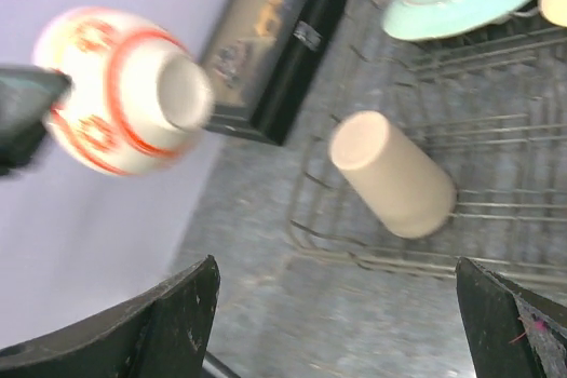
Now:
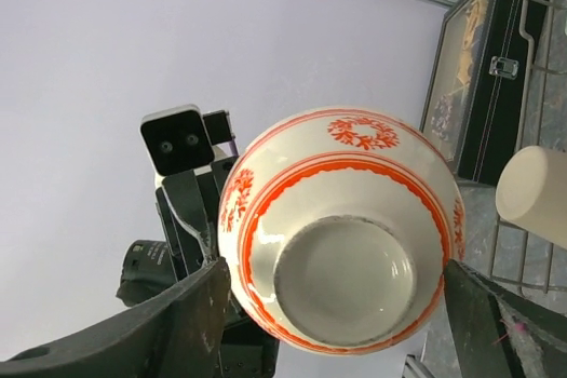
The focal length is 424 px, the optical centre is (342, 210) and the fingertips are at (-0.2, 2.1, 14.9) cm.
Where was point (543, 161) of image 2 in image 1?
[385, 125]
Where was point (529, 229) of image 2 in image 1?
[354, 181]
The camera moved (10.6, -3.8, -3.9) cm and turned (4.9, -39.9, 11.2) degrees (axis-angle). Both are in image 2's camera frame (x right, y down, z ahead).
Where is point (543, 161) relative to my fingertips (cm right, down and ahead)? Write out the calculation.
Match in image 1: (385, 125)
Lens distortion: small
With the camera's turn undone = (385, 125) rotated by (-4.9, 39.9, -11.2) degrees = (743, 91)
Parallax in x = 743 - 543 = 200 px
Pixels from centre = 743 - 342 = 401 px
Depth = (focal length * move right - pixels from centre * move ahead) / parallax = (424 * 10.6 - 401 * (-3.9)) / 200 = (4494.4 - (-1563.9)) / 200 = 6058.3 / 200 = 30.3 cm
Right of the camera ~ 14.5 cm
Down from the camera ~ -3.5 cm
Offset = (right, down, depth) - fingertips = (14.5, -3.5, 30.3) - (-0.2, 2.1, 14.9) = (14.7, -5.6, 15.4) cm
Is that point where the fingertips would close? no
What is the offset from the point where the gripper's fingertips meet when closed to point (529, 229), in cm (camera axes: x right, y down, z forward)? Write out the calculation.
Match in image 1: (354, 181)
Lens distortion: small
With the camera's turn undone = (354, 181) rotated by (-4.9, 39.9, -11.2) degrees = (709, 177)
Parallax in x = 709 - 529 = 180 px
Pixels from centre = 709 - 342 = 367 px
Depth = (focal length * move right - pixels from centre * move ahead) / parallax = (424 * 10.6 - 367 * (-3.9)) / 180 = (4494.4 - (-1431.3)) / 180 = 5925.7 / 180 = 32.9 cm
Right of the camera = (x - centre x) * depth / focal length = (529 - 342) * 32.9 / 424 = 14.5 cm
Down from the camera = (y - centre y) * depth / focal length = (229 - 210) * 32.9 / 424 = 1.5 cm
Offset = (right, down, depth) - fingertips = (14.5, 1.5, 32.9) - (-0.2, 2.1, 14.9) = (14.7, -0.6, 18.0) cm
Is that point where the fingertips would close? no
